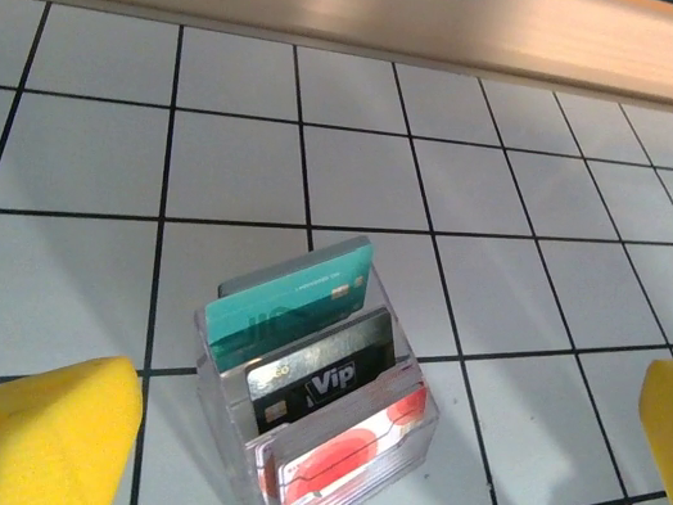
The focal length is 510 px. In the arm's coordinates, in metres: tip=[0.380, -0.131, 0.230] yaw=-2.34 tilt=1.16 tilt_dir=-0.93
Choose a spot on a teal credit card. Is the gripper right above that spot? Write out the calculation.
Teal credit card: at (271, 306)
Spot straight below the gripper: below the image
Offset right in the image ≈ -0.004 m
Offset up in the image ≈ 0.087 m
Image right, in the arm's axes = (cos(yaw), sin(yaw)) = (cos(-2.34), sin(-2.34)) = (-0.696, -0.718)
Image up, in the arm's axes = (-sin(yaw), cos(yaw)) = (0.718, -0.696)
Move = offset right · image right + offset up · image up = -0.004 · (-0.696, -0.718) + 0.087 · (0.718, -0.696) = (0.065, -0.058) m
Goal = tip + move = (0.380, -0.131) + (0.065, -0.058) = (0.445, -0.189) m
Distance to move = √(0.065² + (-0.058)²) = 0.087 m
Lined up (within 0.02 m)? 0.087 ≥ 0.02, so no
